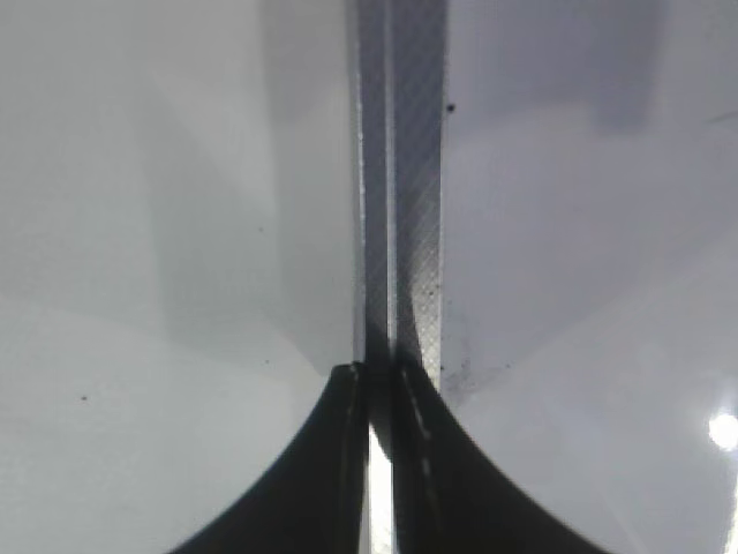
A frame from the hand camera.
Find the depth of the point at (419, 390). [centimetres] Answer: 10.2
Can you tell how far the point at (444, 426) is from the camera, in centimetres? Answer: 9.1
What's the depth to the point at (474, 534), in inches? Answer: 2.5
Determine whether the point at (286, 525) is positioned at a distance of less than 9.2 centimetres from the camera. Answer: yes
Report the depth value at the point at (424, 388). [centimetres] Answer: 10.3
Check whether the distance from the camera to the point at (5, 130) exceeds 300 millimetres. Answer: no
